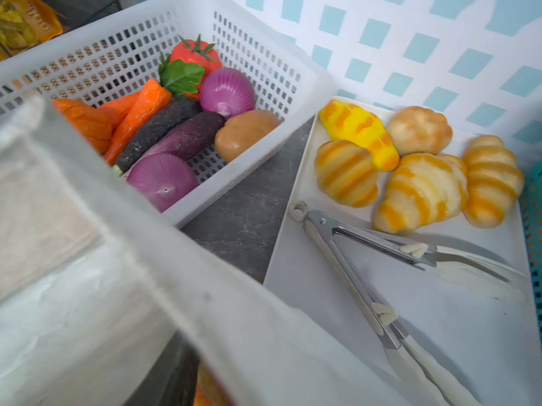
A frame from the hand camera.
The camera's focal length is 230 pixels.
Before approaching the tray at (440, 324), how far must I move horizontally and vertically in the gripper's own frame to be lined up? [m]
right by 0.205, then down by 0.130

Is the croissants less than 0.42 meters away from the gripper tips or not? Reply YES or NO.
YES.

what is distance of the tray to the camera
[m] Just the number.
0.242

